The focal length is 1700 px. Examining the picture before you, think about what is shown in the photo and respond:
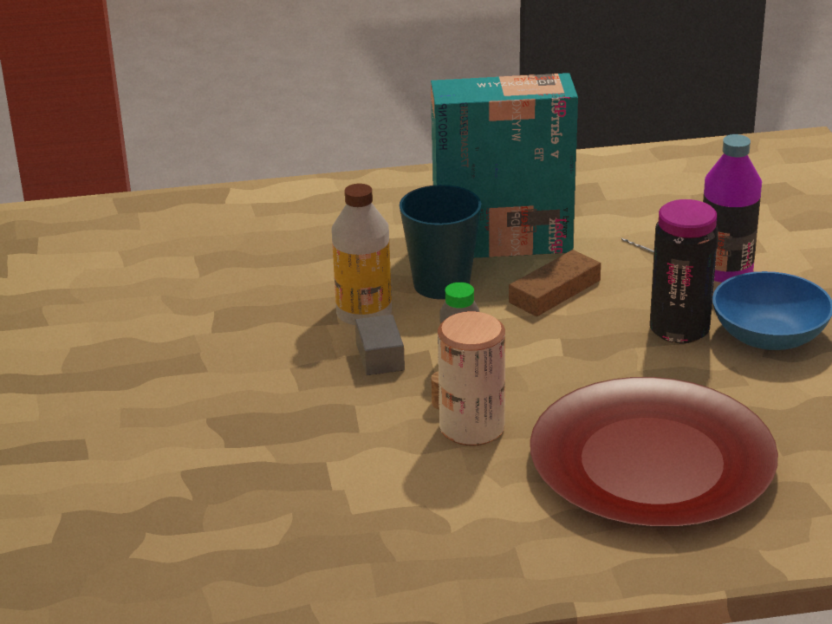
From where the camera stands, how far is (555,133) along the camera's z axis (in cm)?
192.2

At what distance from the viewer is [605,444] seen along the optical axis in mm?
1687

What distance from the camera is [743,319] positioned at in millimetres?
1870

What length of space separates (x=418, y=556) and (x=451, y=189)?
0.525 metres

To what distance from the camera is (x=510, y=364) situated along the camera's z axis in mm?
1816

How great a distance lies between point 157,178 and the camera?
3964mm

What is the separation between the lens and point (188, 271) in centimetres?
199.3

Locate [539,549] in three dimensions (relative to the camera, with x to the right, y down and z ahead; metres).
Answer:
(0.113, 0.218, 1.563)

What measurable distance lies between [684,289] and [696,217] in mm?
79

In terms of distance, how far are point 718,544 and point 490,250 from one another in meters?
0.556

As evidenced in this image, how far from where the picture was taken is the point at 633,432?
170.3cm

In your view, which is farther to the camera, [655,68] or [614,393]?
[655,68]

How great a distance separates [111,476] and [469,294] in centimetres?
40.9

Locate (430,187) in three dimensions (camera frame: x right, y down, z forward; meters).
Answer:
(0.016, -0.141, 1.934)

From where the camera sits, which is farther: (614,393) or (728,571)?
(614,393)

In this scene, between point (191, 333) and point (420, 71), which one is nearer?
point (191, 333)

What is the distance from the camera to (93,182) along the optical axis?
10.961ft
